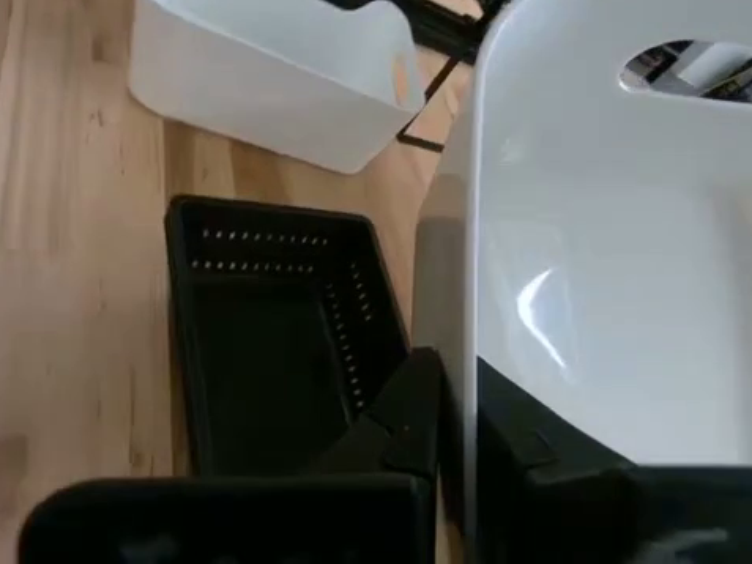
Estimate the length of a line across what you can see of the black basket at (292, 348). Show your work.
True size ≈ 11.1 cm
Edge pixels: (175, 340), (400, 323)
Size in pixels = √((400 - 175)² + (340 - 323)²) = 226 px
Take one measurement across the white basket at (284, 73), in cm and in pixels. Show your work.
True size ≈ 20.5 cm
Edge pixels: (129, 72), (422, 90)
Size in pixels = √((422 - 129)² + (90 - 72)²) = 294 px
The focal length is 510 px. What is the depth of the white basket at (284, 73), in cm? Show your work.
Depth = focal length × true size / size in pixels = 510 × 20.5 / 294 = 35.6 cm
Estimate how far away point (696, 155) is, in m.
0.183
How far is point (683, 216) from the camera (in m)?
0.199
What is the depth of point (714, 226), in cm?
19.9
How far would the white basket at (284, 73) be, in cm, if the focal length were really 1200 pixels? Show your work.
Depth = focal length × true size / size in pixels = 1200 × 20.5 / 294 = 83.7 cm
